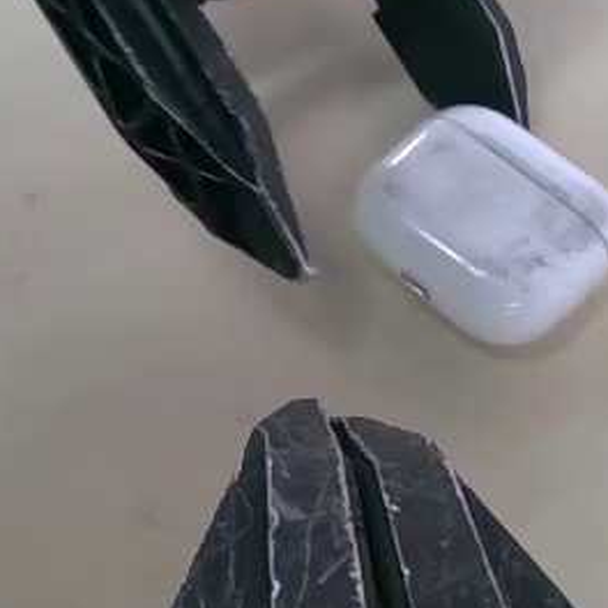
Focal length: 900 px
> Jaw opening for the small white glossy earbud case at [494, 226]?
5.1 cm.
